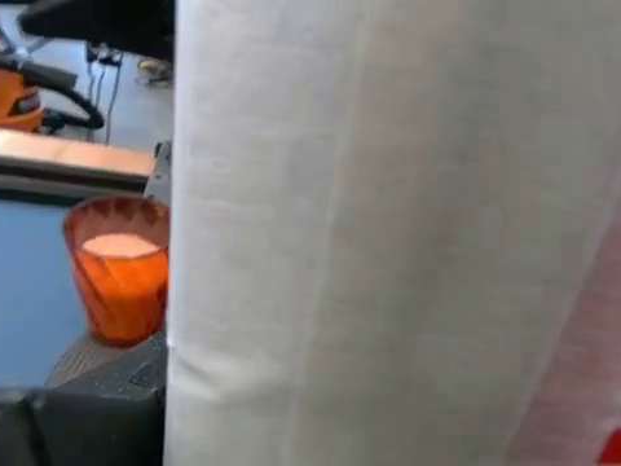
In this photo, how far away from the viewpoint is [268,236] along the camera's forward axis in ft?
0.164

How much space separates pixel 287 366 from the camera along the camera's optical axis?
0.174 feet

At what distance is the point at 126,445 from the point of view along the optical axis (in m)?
0.051

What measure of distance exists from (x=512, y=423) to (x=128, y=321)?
349mm

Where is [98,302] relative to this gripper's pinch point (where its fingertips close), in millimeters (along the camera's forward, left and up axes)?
(224, 180, -35)

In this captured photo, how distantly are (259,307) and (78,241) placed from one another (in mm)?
338

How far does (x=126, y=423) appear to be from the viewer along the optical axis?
5.1 cm

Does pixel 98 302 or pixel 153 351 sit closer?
pixel 153 351

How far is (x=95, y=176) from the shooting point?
0.555 metres

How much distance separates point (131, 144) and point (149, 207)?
2.100m

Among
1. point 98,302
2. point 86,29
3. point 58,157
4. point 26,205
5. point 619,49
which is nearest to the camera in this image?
point 619,49

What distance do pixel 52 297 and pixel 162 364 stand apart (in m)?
0.408

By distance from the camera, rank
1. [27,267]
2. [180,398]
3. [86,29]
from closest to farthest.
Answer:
[180,398] → [86,29] → [27,267]

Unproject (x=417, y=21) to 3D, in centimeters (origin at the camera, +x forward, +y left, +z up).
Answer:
(4.3, -1.1, 2.2)

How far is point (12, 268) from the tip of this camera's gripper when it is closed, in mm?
438

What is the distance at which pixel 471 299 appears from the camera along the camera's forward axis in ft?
0.162

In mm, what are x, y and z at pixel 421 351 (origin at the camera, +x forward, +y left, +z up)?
(51, -14, -15)

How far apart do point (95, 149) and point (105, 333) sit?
38.1 centimetres

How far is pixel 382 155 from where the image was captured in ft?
0.151

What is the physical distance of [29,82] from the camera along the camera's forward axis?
75.83 inches

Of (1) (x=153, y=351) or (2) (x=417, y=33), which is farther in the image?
(1) (x=153, y=351)

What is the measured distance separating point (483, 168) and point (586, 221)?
0.044 feet

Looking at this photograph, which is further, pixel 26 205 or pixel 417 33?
pixel 26 205

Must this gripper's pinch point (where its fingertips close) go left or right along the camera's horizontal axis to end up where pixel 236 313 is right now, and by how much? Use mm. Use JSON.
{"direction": "left", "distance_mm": 21}

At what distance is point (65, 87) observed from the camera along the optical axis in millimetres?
1876

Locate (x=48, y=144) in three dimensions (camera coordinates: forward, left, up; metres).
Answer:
(0.620, 0.387, 0.131)

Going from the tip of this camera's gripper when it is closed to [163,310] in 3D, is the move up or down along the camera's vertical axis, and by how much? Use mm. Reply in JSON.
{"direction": "down", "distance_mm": 47}
